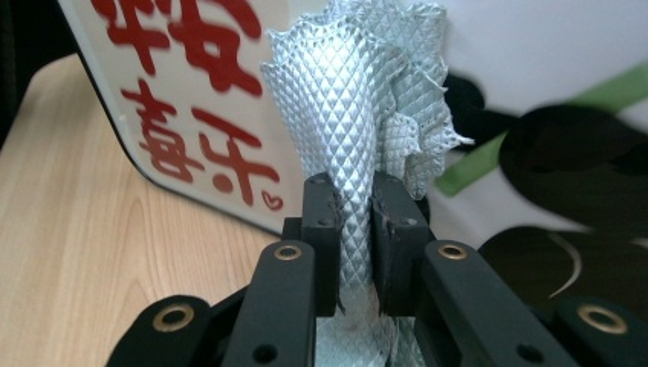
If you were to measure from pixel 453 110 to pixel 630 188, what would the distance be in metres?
0.045

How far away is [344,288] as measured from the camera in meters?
0.088

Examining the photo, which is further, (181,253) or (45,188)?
(45,188)

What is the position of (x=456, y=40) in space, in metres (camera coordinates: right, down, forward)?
(0.032, -0.035, 0.080)

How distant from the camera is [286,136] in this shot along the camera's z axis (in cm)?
12.8

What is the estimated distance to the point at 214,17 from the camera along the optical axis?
11.4 centimetres

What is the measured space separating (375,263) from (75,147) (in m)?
0.284

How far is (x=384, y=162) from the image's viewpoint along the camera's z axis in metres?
0.096

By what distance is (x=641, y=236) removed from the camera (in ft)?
0.273

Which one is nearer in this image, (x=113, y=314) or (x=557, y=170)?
(x=557, y=170)

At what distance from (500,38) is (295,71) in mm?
49

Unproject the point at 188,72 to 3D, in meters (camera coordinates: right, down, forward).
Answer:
(-0.055, -0.046, 0.137)

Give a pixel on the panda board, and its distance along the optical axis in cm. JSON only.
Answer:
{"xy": [190, 92], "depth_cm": 14.3}

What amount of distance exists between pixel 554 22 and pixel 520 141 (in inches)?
1.11

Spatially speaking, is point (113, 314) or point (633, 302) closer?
point (633, 302)

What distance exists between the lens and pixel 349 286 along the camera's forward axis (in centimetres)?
8.8

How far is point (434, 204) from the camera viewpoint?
0.096 metres

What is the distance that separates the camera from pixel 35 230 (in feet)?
0.718
